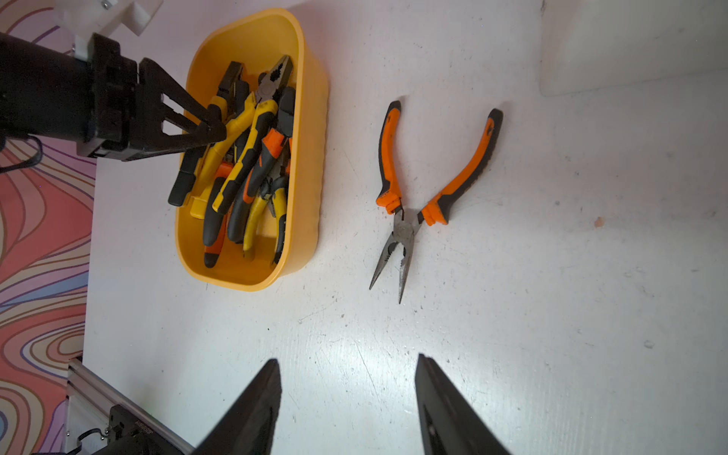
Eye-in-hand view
> How far is the pliers @ x=253, y=158 from my fingertips?
About 0.231m.
